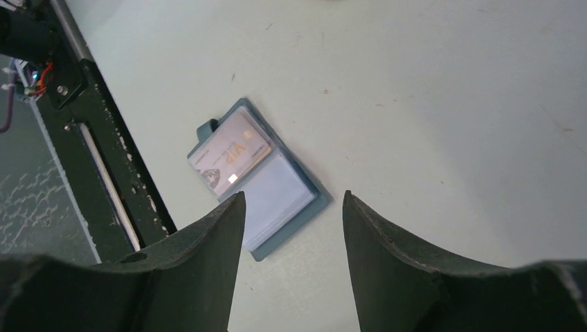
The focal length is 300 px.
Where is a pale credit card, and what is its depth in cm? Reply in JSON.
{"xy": [237, 148], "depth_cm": 33.5}
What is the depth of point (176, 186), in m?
0.378
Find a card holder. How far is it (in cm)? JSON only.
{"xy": [288, 197], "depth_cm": 31.2}
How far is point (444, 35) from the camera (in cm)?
28.1
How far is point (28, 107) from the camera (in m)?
0.475
